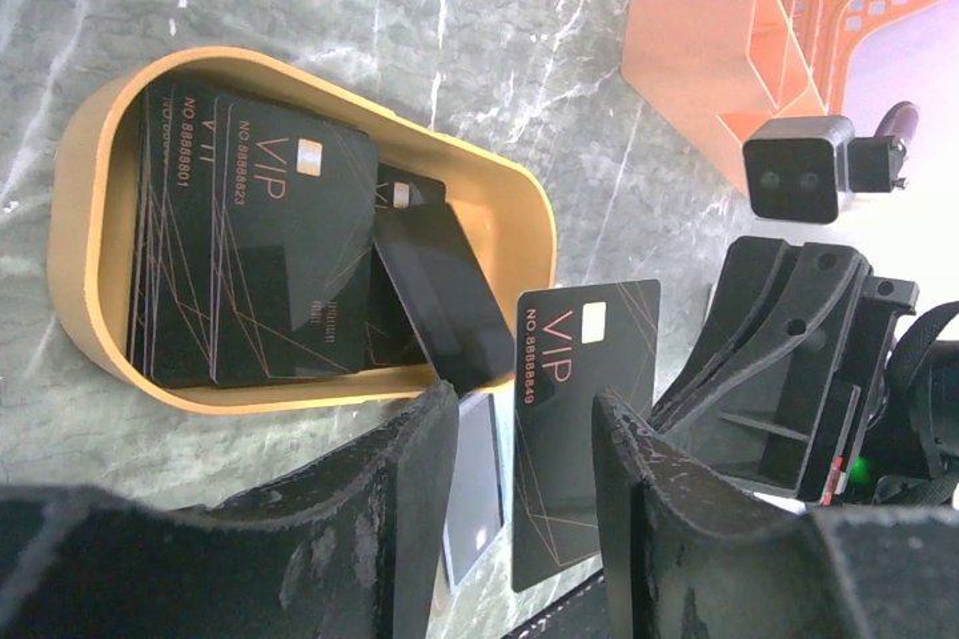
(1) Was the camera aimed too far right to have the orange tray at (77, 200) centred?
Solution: yes
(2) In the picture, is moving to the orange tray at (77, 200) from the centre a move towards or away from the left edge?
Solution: towards
